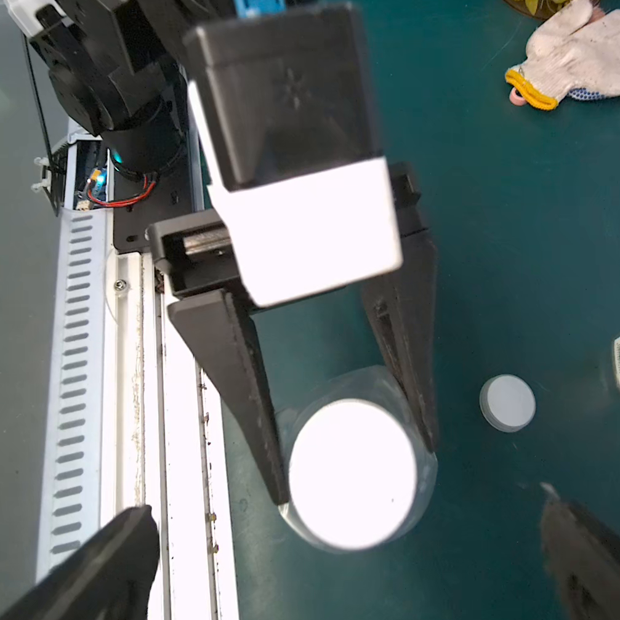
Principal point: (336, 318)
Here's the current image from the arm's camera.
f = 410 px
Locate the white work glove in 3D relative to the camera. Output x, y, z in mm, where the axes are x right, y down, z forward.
298, -256, 473
